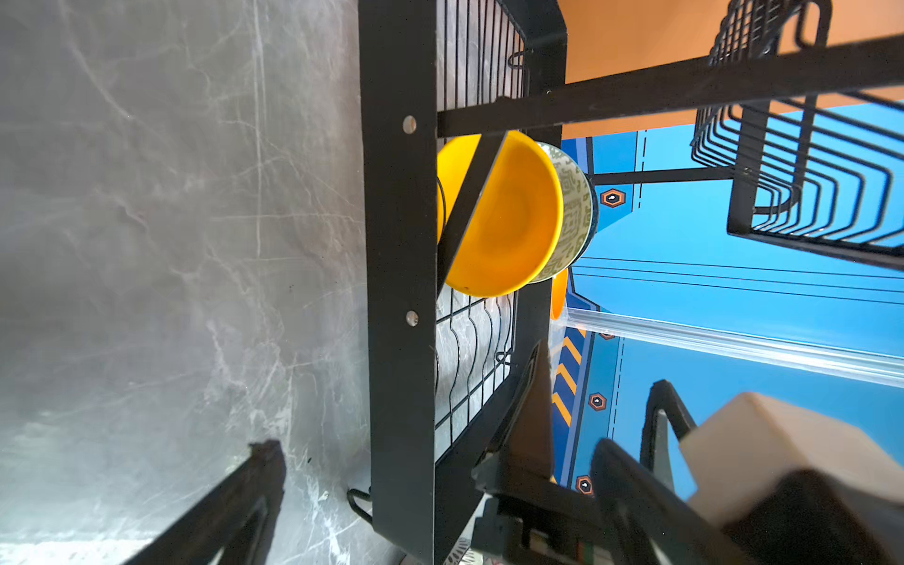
Which vertical direction in the image takes the gripper away from the rack at (409, 45), down or up?
down
Is the rack at (409, 45) to the left of the tool center point of the end effector? Yes or no?
yes
Which way in the image, up or down, should the robot move the yellow bowl at (513, 232) to put it at the rack at (409, 45)?
up
